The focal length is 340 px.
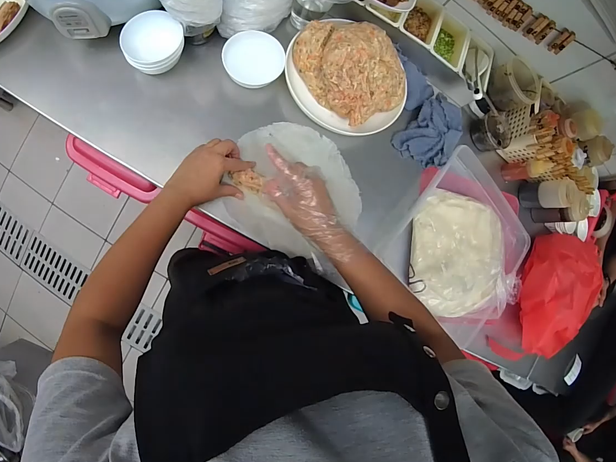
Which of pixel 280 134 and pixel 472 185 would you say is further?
pixel 472 185

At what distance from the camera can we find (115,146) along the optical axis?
0.50 metres

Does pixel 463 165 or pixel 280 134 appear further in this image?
pixel 463 165

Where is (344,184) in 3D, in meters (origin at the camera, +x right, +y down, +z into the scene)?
(0.065, -0.080, 0.591)

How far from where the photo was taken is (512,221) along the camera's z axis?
0.68 metres

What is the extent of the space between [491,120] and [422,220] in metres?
0.27

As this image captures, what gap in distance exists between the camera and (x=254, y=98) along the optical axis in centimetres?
56.7

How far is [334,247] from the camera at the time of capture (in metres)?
0.46

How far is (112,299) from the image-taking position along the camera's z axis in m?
0.32

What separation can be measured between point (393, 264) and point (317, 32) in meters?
0.43

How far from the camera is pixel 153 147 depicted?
0.53 metres

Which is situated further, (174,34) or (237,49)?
(237,49)

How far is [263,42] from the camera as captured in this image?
500mm

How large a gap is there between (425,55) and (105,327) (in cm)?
74.1

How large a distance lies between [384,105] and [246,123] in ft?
0.83

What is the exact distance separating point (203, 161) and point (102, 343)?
0.946ft

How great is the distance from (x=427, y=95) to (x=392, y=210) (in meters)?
0.25

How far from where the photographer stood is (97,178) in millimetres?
709

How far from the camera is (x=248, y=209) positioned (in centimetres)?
55.1

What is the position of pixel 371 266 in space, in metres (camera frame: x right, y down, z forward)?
(0.086, 0.047, 0.450)

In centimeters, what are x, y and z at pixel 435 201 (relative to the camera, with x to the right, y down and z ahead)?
(24.6, -5.0, 61.7)
